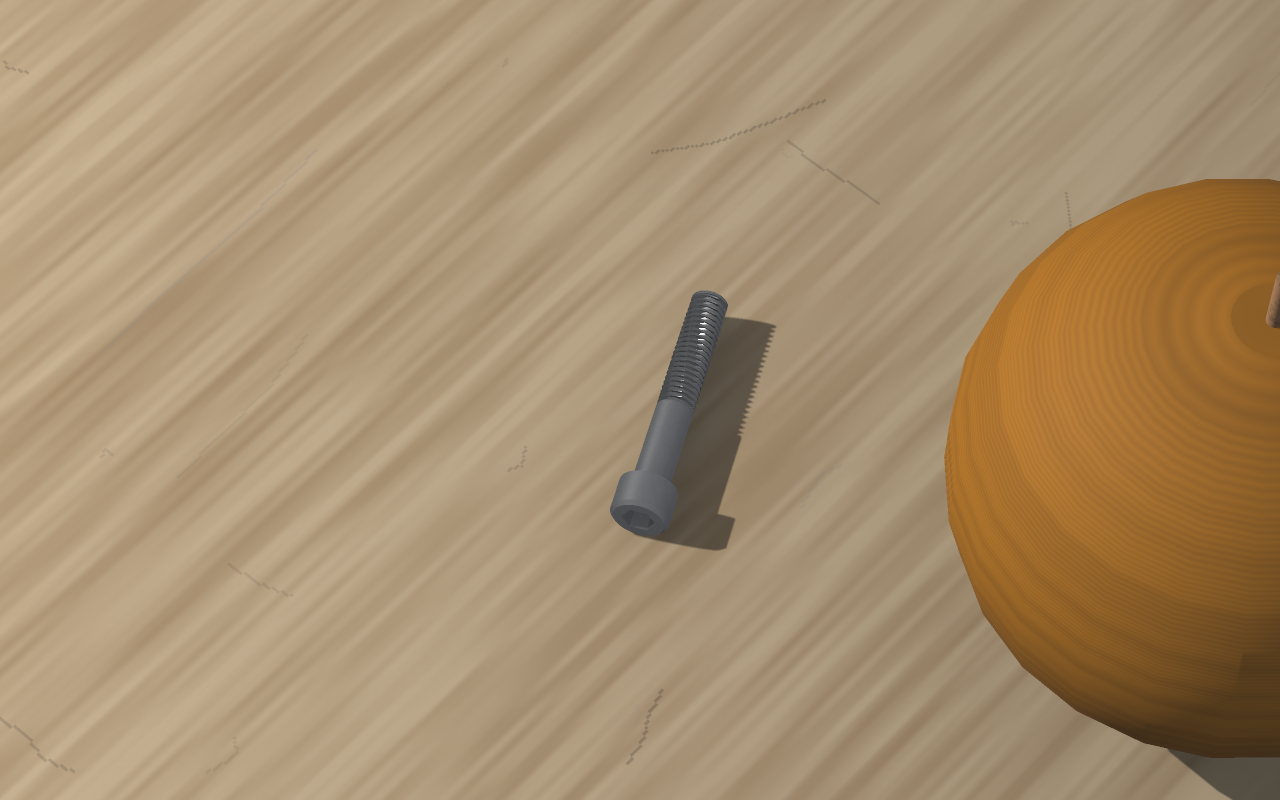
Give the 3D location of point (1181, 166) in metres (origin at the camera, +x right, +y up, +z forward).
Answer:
(0.086, 0.037, 0.760)

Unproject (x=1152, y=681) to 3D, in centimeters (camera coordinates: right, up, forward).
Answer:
(7.1, -3.9, 65.8)

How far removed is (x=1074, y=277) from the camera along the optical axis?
0.67 meters

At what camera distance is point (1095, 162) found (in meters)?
0.76

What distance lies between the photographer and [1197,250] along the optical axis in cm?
66.0

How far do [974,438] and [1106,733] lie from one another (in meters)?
0.06

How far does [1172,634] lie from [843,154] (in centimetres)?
13.6

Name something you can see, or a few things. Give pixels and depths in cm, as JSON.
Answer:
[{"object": "bolt", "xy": [670, 422], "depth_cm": 72.2}]

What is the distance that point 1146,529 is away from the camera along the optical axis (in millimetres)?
647

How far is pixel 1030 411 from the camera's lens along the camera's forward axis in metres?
0.66

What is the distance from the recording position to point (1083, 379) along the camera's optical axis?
654 millimetres

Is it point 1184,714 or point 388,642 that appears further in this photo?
point 388,642

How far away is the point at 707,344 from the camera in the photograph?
732mm

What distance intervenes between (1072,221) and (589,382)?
8.3cm

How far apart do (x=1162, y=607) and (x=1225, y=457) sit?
23 mm

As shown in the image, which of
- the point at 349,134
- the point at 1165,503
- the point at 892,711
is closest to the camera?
the point at 1165,503

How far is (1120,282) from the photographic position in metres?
0.66

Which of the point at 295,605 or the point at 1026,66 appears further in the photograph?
the point at 1026,66
